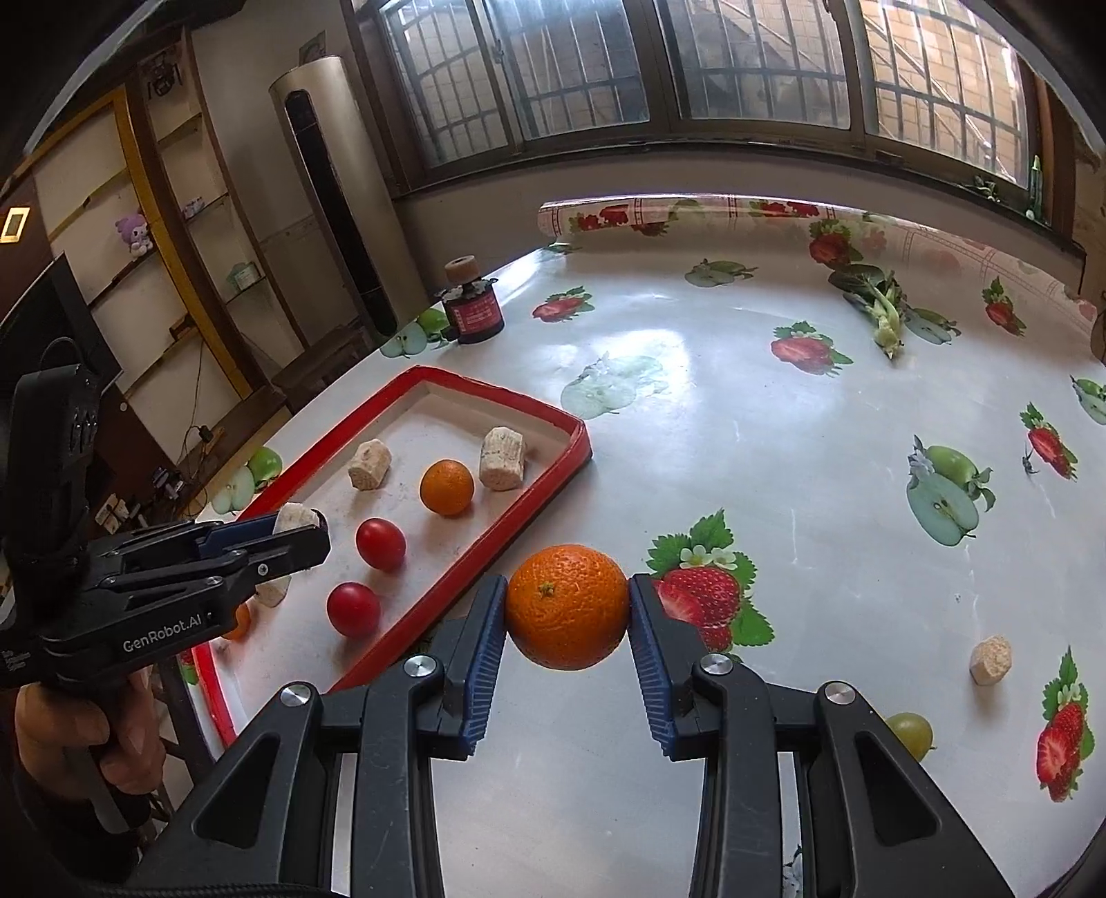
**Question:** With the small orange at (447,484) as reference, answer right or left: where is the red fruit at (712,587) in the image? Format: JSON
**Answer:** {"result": "right"}

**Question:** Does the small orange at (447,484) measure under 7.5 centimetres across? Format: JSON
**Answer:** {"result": true}

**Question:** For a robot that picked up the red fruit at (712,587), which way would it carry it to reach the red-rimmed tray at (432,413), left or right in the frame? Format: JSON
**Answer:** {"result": "left"}

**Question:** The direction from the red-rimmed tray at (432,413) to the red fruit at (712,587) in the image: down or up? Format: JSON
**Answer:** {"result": "down"}

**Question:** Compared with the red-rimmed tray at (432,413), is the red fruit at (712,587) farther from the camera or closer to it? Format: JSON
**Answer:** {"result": "closer"}

